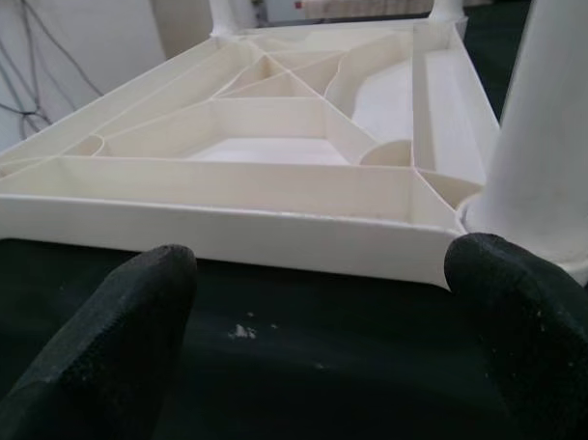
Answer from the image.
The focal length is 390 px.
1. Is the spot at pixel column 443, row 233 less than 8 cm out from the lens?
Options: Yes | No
No
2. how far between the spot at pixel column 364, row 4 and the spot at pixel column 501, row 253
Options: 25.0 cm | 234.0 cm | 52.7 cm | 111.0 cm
111.0 cm
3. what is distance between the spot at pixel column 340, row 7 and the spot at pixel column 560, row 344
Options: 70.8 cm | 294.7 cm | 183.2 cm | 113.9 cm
113.9 cm
